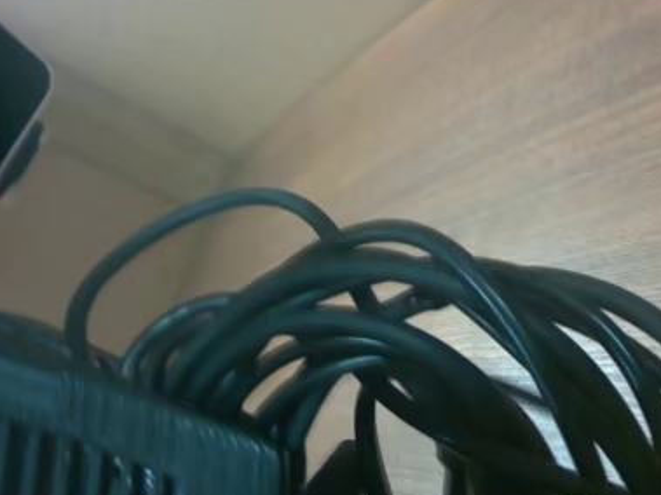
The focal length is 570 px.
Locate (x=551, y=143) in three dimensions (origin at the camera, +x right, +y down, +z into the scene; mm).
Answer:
(132, -62, 322)

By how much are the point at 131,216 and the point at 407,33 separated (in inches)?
19.91

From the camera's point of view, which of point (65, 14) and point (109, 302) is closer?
point (65, 14)

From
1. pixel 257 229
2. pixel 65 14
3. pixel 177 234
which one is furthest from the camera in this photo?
pixel 177 234

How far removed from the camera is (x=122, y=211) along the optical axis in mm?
874

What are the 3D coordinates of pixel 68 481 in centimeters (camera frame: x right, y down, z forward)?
(-3.7, 3.4, 8.6)

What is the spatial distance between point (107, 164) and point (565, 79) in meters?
0.71

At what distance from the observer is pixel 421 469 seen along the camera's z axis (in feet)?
0.99

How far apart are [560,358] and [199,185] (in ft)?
2.92

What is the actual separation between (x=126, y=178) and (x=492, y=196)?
672mm

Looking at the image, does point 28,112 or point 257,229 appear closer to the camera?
point 28,112

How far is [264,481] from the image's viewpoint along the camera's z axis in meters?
0.09

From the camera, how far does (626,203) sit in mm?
258

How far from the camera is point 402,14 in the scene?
603 mm

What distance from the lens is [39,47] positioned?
0.86 m

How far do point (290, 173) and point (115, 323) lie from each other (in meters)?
0.35

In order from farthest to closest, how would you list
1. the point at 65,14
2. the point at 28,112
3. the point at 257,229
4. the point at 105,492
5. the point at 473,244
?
the point at 65,14 > the point at 257,229 > the point at 473,244 > the point at 28,112 > the point at 105,492

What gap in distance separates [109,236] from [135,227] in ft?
0.12

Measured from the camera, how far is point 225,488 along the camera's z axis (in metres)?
0.09

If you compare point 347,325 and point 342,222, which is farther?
point 342,222

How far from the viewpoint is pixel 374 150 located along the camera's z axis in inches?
20.70

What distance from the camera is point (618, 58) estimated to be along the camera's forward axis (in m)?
0.30

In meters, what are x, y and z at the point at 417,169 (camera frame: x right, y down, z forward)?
(0.070, -0.061, 0.443)
